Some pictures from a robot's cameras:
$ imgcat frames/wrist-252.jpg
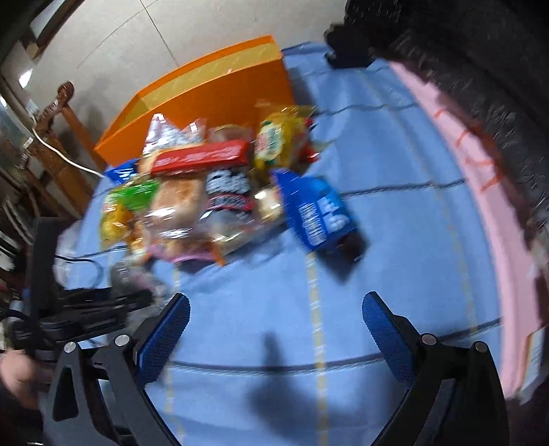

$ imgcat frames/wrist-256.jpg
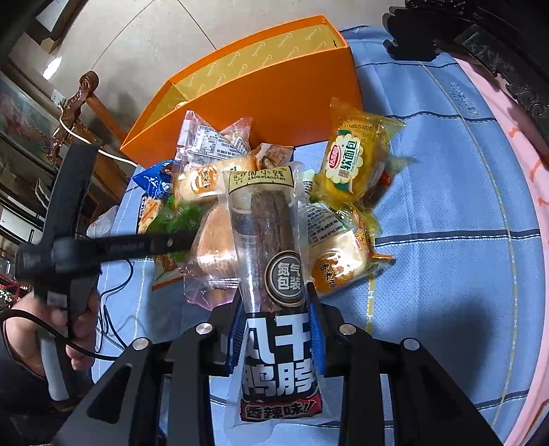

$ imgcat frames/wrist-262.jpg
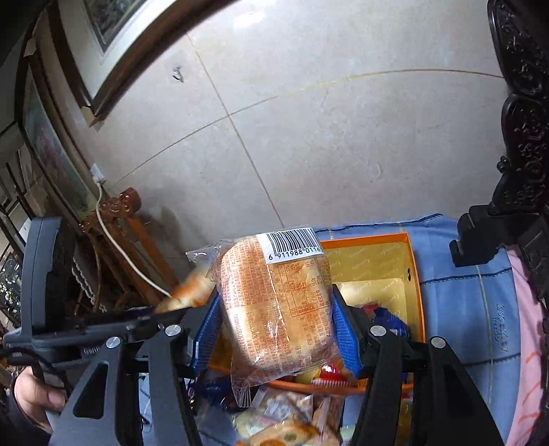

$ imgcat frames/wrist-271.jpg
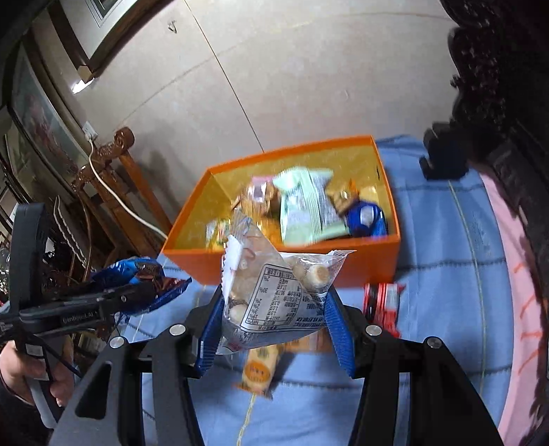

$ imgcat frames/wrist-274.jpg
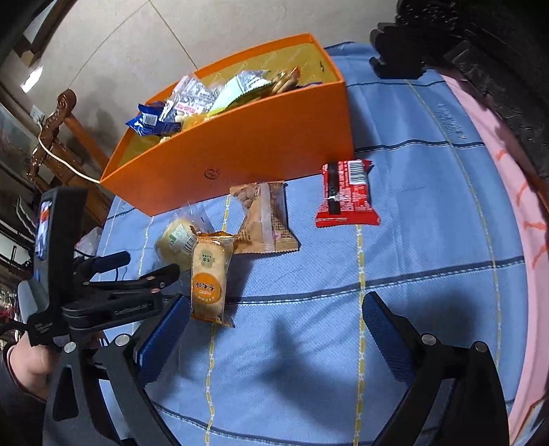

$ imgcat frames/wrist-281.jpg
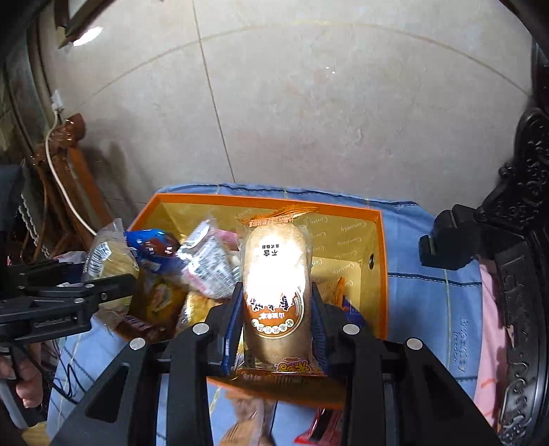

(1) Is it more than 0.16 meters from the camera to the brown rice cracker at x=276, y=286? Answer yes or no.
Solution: No
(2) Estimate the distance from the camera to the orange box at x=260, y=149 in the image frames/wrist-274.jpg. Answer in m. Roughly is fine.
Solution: 0.21
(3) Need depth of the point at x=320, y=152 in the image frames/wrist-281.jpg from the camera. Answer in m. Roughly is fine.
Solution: 0.33
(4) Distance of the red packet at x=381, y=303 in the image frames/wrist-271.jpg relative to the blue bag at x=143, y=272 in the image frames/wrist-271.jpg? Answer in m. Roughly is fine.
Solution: 0.27
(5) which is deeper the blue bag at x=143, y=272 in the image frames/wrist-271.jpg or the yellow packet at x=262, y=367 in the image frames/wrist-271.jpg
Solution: yellow packet
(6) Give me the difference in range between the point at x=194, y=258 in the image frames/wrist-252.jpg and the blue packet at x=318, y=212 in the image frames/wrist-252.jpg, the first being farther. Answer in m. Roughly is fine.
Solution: 0.09
